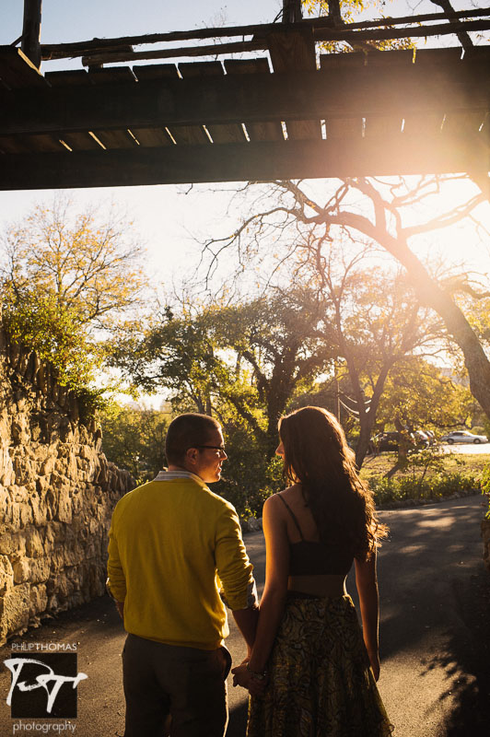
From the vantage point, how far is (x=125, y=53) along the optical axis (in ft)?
8.71

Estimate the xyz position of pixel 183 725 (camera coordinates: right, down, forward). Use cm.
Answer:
(-24, 139, 202)

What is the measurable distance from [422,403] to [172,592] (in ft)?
61.5

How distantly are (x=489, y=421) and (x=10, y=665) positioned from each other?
706cm

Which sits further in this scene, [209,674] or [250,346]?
[250,346]

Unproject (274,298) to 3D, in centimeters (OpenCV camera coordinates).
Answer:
(101, -234, 1744)

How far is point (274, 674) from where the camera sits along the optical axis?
2084mm

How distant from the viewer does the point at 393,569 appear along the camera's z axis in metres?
7.71

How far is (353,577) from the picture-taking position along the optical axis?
7277 millimetres

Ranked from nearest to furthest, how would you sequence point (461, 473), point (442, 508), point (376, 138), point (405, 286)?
point (376, 138)
point (442, 508)
point (405, 286)
point (461, 473)

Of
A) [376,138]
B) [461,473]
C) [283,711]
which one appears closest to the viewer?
[283,711]

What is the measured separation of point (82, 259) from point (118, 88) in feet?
75.6

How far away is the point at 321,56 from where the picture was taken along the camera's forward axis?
7.64 ft

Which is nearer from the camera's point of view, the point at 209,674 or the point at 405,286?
the point at 209,674

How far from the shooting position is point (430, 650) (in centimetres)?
486

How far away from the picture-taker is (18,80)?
2.52 meters

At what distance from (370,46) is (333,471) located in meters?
5.79

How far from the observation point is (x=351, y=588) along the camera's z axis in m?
6.73

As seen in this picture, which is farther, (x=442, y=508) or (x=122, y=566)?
(x=442, y=508)

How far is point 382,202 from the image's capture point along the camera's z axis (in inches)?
272

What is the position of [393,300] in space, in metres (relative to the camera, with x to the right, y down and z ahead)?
(4.86, -2.21, 16.97)

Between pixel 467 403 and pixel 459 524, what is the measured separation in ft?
41.3

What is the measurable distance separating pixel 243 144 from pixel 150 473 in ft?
51.1
